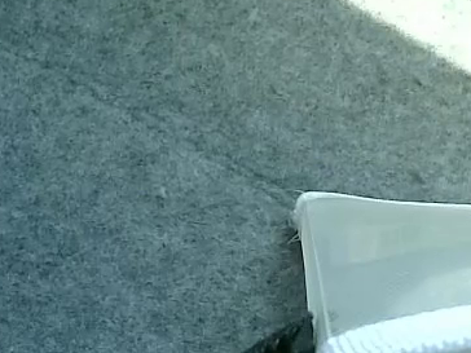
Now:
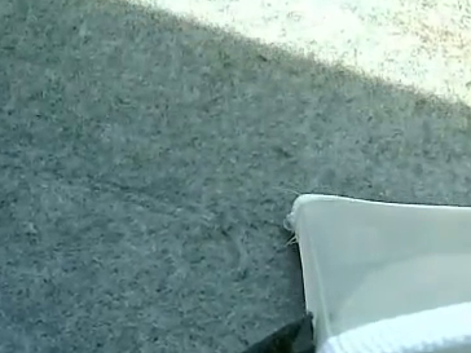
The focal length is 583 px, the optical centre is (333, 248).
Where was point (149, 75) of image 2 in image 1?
[306, 73]
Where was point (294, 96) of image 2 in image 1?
[440, 126]
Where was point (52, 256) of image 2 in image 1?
[176, 224]
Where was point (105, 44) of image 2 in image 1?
[271, 34]
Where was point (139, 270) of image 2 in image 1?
[254, 258]
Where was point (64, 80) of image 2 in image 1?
[224, 59]
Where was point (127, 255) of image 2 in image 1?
[246, 240]
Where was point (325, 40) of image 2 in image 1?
out of view
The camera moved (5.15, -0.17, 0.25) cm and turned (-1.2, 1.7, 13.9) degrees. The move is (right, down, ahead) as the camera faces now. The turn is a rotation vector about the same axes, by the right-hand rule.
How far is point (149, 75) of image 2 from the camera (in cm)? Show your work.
In image 1: (306, 73)
Lens distortion: small
Without the rotation = (306, 73) rotated by (1.2, -1.7, -13.9) degrees = (245, 73)
Parallax in x = 245 − 149 = 96 px
Pixels from centre = 245 − 333 = -88 px
Depth = (focal length × move right − pixels from centre × move ahead) / parallax = (583 × 5.15 − (-88) × 0.25) / 96 = (3002.45 − (-22)) / 96 = 3024.45 / 96 = 31.5 cm
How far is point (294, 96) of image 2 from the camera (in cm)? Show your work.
In image 1: (440, 126)
Lens distortion: small
Without the rotation = (440, 126) rotated by (1.2, -1.7, -13.9) degrees = (389, 94)
Parallax in x = 389 − 294 = 95 px
Pixels from centre = 389 − 333 = 56 px
Depth = (focal length × move right − pixels from centre × move ahead) / parallax = (583 × 5.15 − 56 × 0.25) / 95 = (3002.45 − 14) / 95 = 2988.45 / 95 = 31.5 cm
